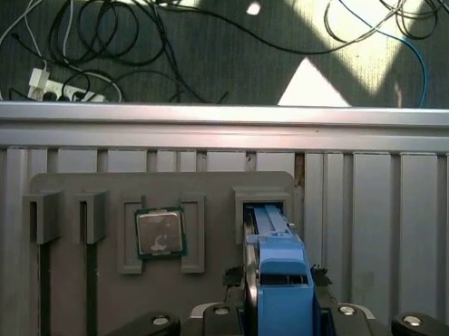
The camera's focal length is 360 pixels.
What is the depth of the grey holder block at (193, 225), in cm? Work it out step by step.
Actual size ~ 6.0 cm
Endpoints: (193, 193), (193, 273)
Size in the image = 273 - 193 = 80 px
Depth = focal length * actual size / size in the image = 360 * 6.0 / 80 = 27.0 cm
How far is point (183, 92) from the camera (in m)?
1.122
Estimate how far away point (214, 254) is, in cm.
28.0
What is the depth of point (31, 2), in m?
1.123
